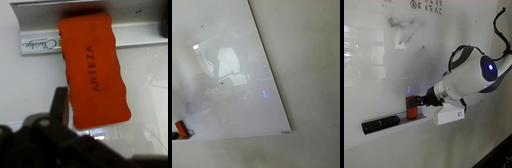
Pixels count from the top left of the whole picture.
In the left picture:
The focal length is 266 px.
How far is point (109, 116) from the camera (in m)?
0.25
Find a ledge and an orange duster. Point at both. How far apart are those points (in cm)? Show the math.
Ledge: at (40, 18), depth ~ 26.8 cm
Orange duster: at (96, 71), depth ~ 25.6 cm
Offset across the image ~ 7.7 cm
Depth offset = 26.8 - 25.6 = 1.2 cm
Total distance = sqrt(offset across the image**2 + depth offset**2) = sqrt(7.7**2 + 1.2**2) = 7.8 cm
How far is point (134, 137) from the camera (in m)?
0.28
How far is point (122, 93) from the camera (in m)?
0.25
